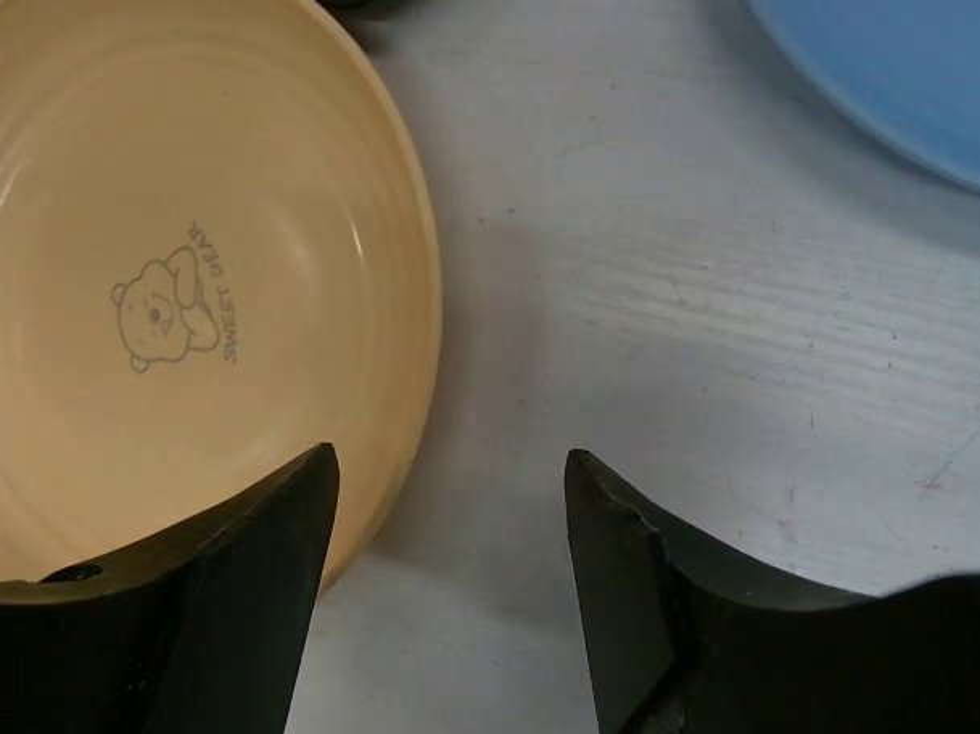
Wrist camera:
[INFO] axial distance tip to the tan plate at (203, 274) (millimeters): 74
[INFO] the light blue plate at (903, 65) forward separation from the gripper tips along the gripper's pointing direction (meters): 0.064
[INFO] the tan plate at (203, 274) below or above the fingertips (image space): above
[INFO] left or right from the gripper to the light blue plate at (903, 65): right
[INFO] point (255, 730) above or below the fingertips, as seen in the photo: below
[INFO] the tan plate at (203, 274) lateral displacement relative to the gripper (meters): left by 0.081
